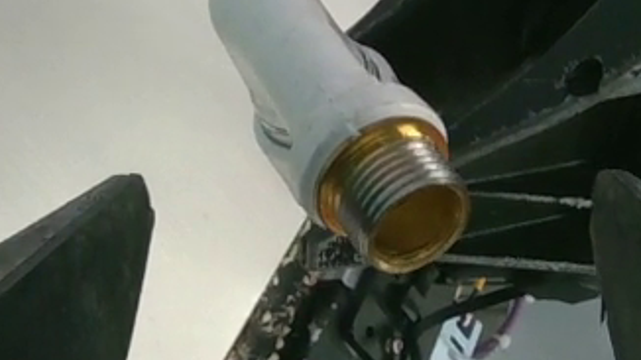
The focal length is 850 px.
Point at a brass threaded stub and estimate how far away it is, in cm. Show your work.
Position in the image: (392, 195)
Edge pixels: (347, 144), (449, 245)
Apparent size = sqrt((449 - 347)^2 + (245 - 144)^2) = 144 px
True size ≈ 2.3 cm
Depth = focal length * true size / apparent size = 850 * 2.3 / 144 = 13.6 cm
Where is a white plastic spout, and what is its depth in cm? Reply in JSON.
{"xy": [350, 136], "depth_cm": 13.5}
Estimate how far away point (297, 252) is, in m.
0.468
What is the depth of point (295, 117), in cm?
14.5
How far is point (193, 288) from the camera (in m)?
0.394
